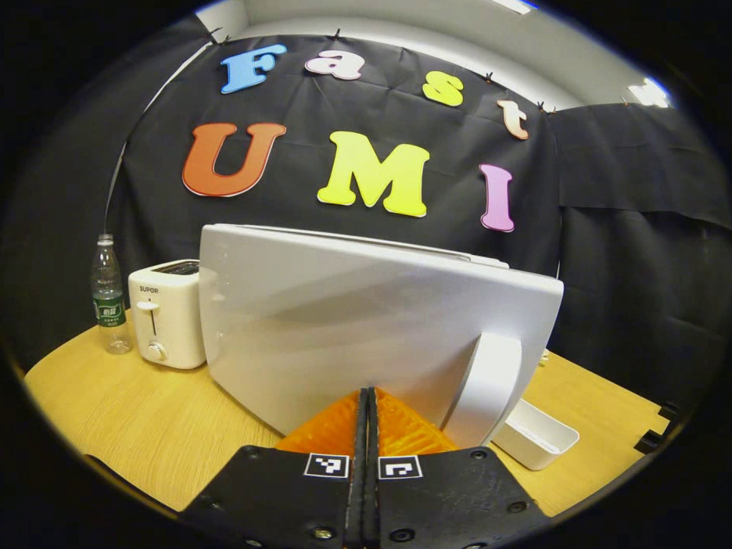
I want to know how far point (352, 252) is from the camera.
About 14 cm.

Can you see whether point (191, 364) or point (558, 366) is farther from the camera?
Point (558, 366).

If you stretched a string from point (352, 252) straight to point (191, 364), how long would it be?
About 33 cm.

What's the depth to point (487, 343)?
About 11 cm.

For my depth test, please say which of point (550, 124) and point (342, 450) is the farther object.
Point (550, 124).

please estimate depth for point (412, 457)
About 6 cm.

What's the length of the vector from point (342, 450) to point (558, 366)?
About 61 cm.

